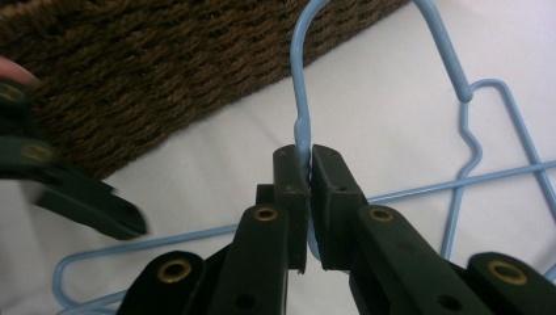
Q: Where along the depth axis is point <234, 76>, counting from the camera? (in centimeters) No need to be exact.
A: It's 21 cm away.
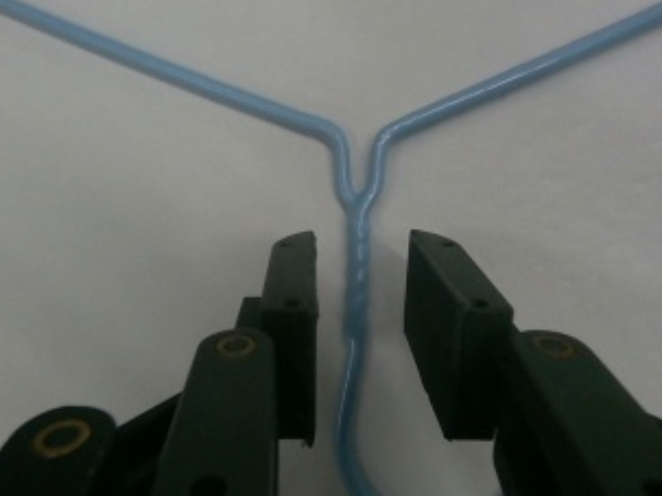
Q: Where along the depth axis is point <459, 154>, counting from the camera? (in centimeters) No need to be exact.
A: It's 12 cm away.
